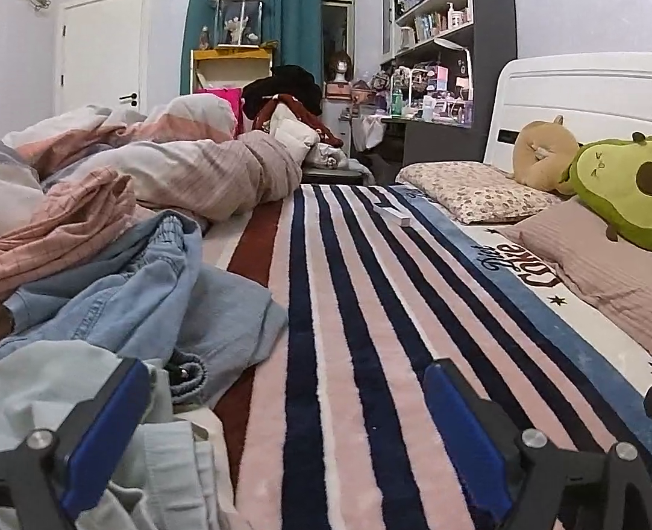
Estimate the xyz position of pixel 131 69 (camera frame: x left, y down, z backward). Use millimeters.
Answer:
(1603, -1664, -2489)

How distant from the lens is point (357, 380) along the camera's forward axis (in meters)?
0.374

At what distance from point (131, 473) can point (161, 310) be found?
0.165 meters

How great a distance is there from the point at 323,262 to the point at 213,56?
2.437m

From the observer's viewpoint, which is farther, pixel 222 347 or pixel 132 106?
pixel 132 106

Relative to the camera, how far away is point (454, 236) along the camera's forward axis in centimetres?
88.0

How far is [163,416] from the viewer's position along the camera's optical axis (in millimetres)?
198

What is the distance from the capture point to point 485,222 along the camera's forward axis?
38.49 inches

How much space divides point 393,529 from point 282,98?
210.1 centimetres

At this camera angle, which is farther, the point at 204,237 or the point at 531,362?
the point at 204,237

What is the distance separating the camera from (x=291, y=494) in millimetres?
234

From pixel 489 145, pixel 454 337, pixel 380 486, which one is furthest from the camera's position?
pixel 489 145

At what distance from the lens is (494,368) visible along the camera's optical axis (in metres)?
0.396

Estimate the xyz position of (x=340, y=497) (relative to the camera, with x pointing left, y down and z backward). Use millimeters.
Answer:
(-15, 172, -236)

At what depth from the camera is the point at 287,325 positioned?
18.46 inches

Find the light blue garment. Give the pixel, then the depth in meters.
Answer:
(146, 299), 0.280 meters

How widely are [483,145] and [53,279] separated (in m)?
1.720

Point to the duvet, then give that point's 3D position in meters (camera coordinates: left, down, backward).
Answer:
[194, 167], at (0.259, -0.195, -0.684)

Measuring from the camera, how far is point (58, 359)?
0.614 ft
